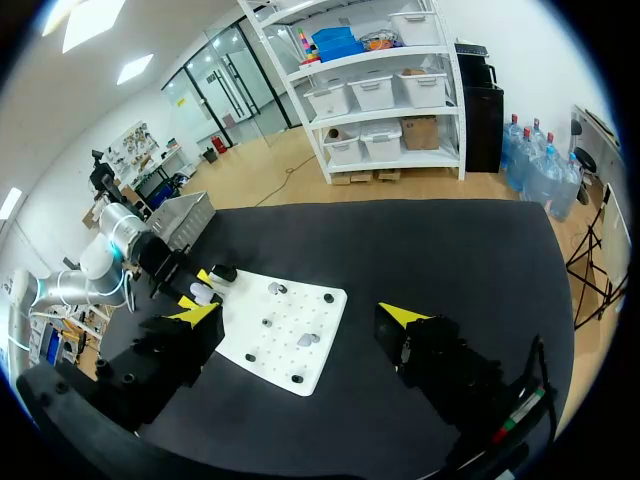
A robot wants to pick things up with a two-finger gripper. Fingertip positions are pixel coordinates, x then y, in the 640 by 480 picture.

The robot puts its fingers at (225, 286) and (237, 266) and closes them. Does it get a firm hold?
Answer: Yes

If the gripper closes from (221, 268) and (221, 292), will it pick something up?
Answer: No

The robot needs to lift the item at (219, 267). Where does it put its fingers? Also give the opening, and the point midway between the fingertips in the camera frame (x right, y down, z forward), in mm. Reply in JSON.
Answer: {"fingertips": [[224, 290], [233, 263]], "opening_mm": 62, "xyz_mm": [-152, 85, 389]}

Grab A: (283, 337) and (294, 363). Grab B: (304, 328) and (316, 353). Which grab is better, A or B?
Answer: B

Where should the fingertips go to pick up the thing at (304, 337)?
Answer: [[303, 329], [313, 352]]

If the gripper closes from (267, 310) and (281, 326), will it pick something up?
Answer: No

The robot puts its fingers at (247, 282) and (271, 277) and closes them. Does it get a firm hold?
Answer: No

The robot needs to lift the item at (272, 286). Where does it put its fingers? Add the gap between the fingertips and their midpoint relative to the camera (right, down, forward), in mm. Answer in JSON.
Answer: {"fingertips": [[265, 293], [293, 288]], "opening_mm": 50, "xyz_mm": [-44, 92, 323]}

